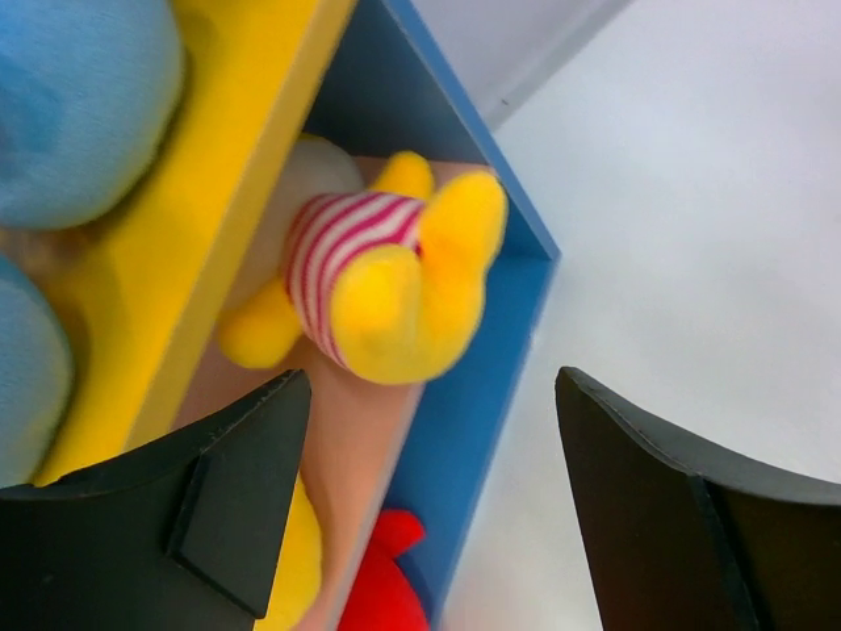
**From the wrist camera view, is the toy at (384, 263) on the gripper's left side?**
yes

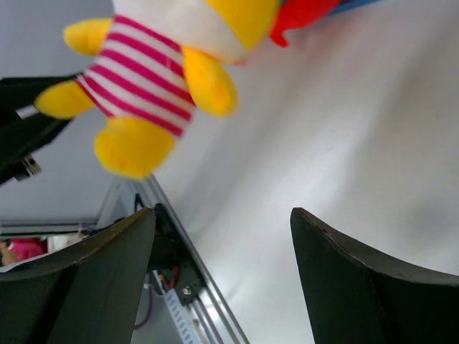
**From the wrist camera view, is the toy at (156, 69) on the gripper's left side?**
yes

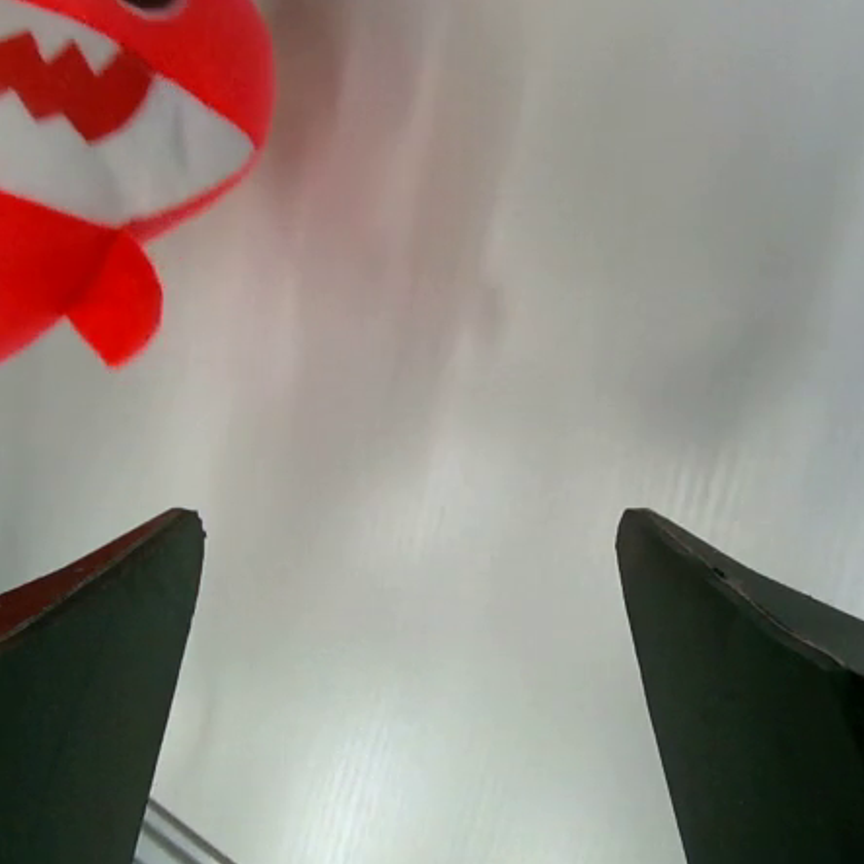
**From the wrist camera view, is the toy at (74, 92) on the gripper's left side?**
yes

